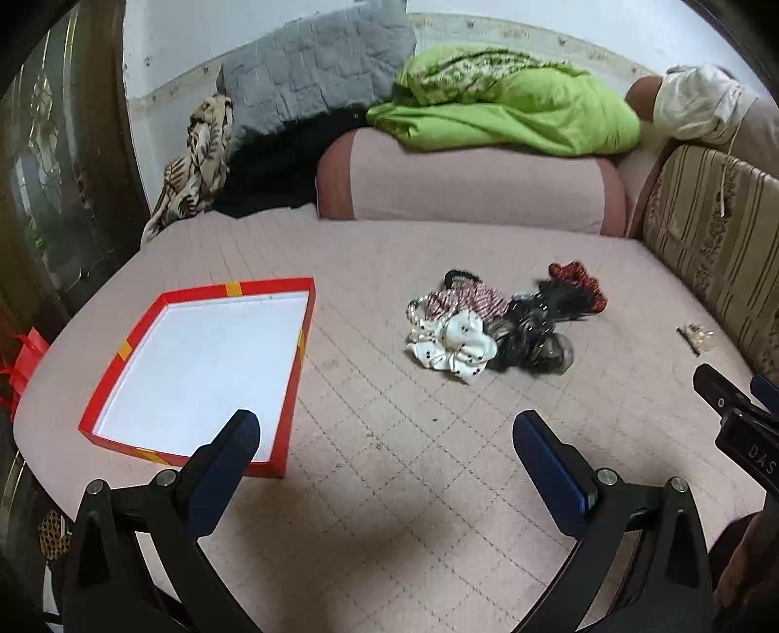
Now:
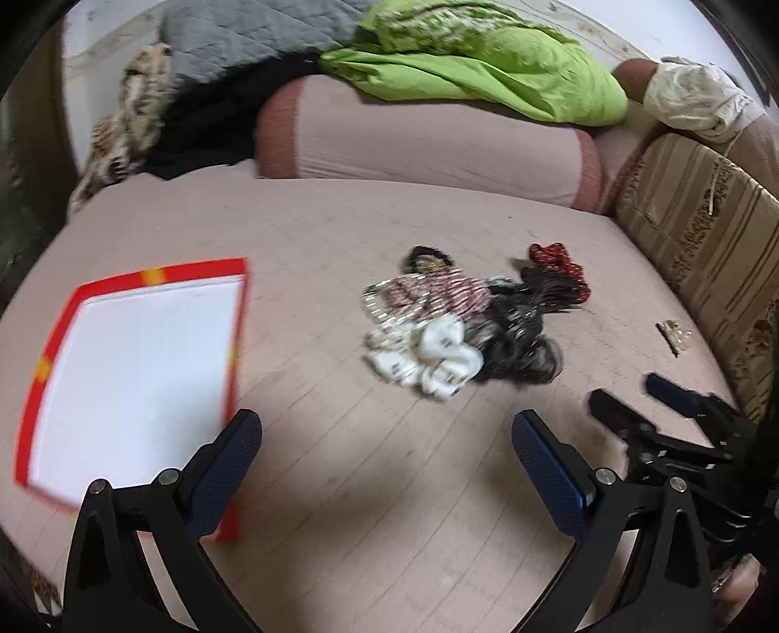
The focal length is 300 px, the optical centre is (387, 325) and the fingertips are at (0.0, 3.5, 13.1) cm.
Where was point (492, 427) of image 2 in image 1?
[507, 406]
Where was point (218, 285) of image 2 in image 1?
[289, 297]
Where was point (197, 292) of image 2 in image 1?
[270, 302]
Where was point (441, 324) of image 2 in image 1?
[462, 316]
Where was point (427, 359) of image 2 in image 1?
[452, 346]
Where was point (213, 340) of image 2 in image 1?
[283, 335]
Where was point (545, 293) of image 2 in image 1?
[558, 300]
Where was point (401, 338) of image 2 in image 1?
[432, 332]
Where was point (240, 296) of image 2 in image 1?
[306, 306]
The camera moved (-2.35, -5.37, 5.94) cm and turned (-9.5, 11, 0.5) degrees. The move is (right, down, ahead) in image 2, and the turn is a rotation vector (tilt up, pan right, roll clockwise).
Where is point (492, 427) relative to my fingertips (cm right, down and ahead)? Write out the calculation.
Match in image 1: (507, 406)
Lens distortion: small
Without the rotation = (507, 406) rotated by (9.5, -11, -0.5) degrees = (442, 351)
Disparity in y = 351 − 427 = -76 px
Pixels from centre = 351 − 325 = 26 px
Depth = (focal length × move down − pixels from centre × move ahead) / disparity = (300 × (-5.37) − 26 × 5.94) / (-76) = (-1611 − 154.44) / (-76) = -1765.44 / (-76) = 23.2 cm
Right of the camera ≈ 8.8 cm
Down from the camera ≈ 8.6 cm
From the fingertips = (right, down, depth) − fingertips = (8.8, 8.6, 23.2) − (0.0, 3.5, 13.1) = (8.8, 5.1, 10.1) cm
Between the fingers? no
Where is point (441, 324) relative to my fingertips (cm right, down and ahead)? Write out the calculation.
Match in image 1: (462, 316)
Lens distortion: small
Without the rotation = (462, 316) rotated by (9.5, -11, -0.5) degrees = (403, 266)
Disparity in y = 266 − 324 = -58 px
Pixels from centre = 266 − 325 = -59 px
Depth = (focal length × move down − pixels from centre × move ahead) / disparity = (300 × (-5.37) − (-59) × 5.94) / (-58) = (-1611 − (-350.46)) / (-58) = -1260.54 / (-58) = 21.7 cm
Right of the camera = (x − centre x) × depth / focal length = (441 − 387) × 21.7 / 300 = 3.9 cm
Down from the camera = (y − centre y) × depth / focal length = (324 − 325) × 21.7 / 300 = -0.1 cm
From the fingertips = (right, down, depth) − fingertips = (3.9, -0.1, 21.7) − (0.0, 3.5, 13.1) = (3.9, -3.6, 8.6) cm
Between the fingers? no
